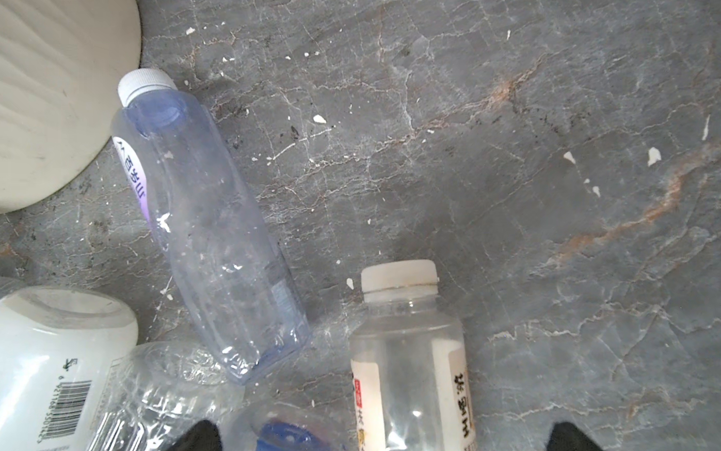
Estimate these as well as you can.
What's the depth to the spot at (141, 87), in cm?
21.8 cm.
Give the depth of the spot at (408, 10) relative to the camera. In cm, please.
24.0 cm.
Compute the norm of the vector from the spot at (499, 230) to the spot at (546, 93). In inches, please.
3.5 in.
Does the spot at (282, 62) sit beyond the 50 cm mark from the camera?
No.
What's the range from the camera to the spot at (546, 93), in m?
0.212 m.
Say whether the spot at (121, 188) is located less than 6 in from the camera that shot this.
No.
